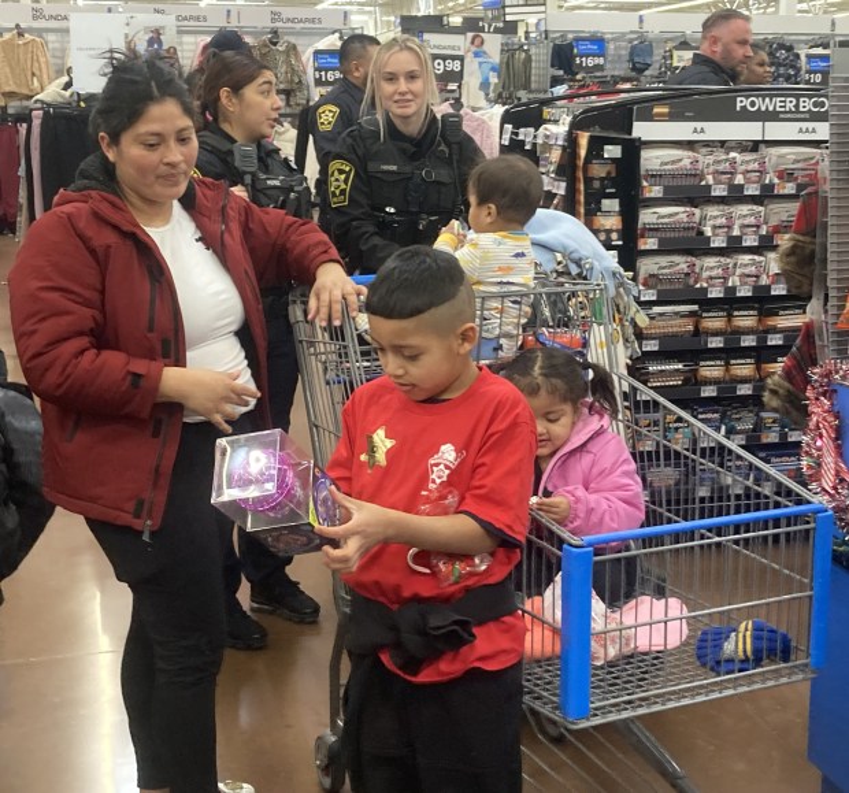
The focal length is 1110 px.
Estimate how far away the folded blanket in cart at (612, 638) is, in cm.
216.4
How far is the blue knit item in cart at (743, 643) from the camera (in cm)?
218.9
